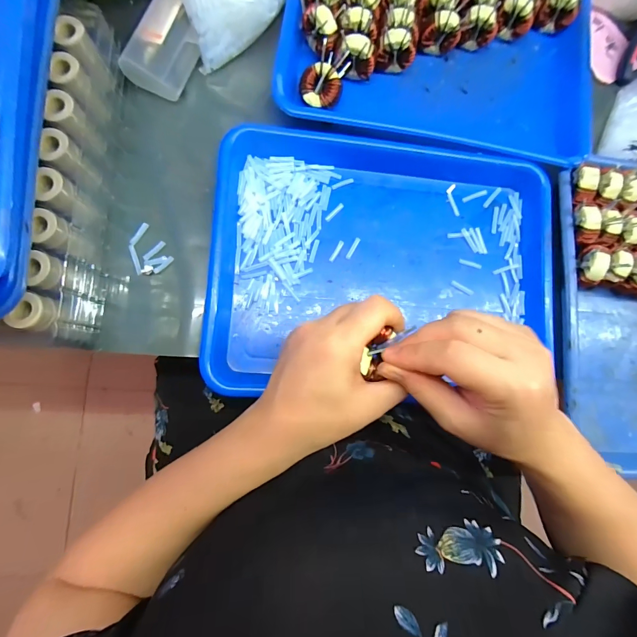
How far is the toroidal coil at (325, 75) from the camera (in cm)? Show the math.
Opposite edges: (345, 49), (324, 108)
Actual size ~ 6.2 cm
Size in pixels = sqrt((345 - 324)**2 + (108 - 49)**2) = 63 px
Focal length ~ 340 px
Distance = focal length * actual size / size in pixels = 340 * 6.2 / 63 = 33.5 cm
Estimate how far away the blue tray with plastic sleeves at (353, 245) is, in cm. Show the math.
Opposite edges: (208, 260), (551, 260)
Actual size ~ 33.4 cm
Size in pixels = 551 - 208 = 343 px
Distance = focal length * actual size / size in pixels = 340 * 33.4 / 343 = 33.1 cm
